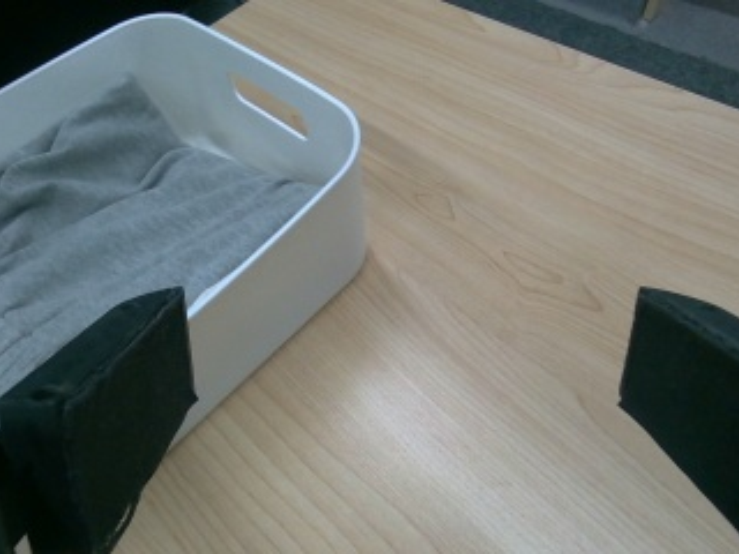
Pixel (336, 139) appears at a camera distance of 25 centimetres.
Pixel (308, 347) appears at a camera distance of 28 centimetres.
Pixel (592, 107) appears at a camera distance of 35 centimetres.
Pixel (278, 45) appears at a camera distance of 43 centimetres.
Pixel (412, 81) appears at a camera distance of 39 centimetres.
